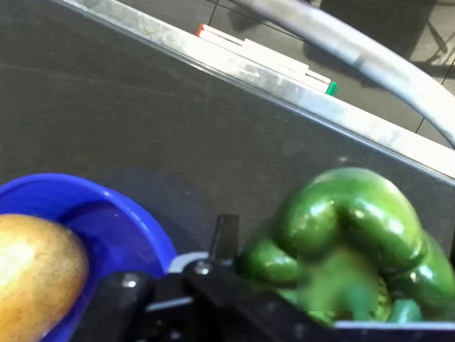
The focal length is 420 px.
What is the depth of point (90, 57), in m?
0.245
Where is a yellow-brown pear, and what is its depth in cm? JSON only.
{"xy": [16, 265], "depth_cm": 20.6}
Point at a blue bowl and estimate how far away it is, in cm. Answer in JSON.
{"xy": [127, 244], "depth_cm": 25.6}
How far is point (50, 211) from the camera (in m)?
0.251
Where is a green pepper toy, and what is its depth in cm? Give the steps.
Location: (342, 252)
Endpoints: (245, 247), (438, 244)
Size in pixels = √((438 − 245)² + (247 − 244)²) = 193 px
Physical size ≈ 6.7 cm
Depth = focal length × physical size / size in pixels = 420 × 6.7 / 193 = 14.6 cm
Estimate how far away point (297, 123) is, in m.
0.224
